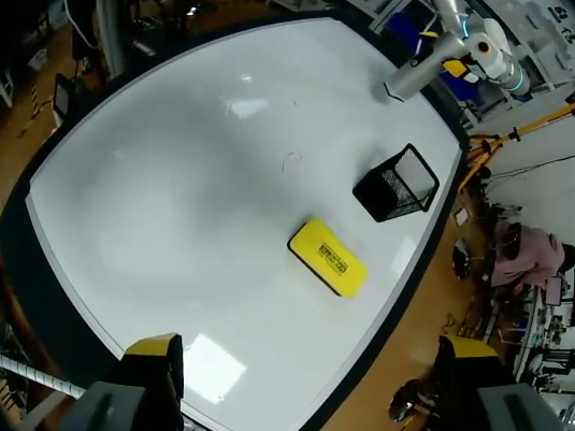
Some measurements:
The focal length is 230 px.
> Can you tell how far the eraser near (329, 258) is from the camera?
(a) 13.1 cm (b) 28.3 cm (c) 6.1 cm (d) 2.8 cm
b
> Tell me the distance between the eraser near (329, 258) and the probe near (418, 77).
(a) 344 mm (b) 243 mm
a
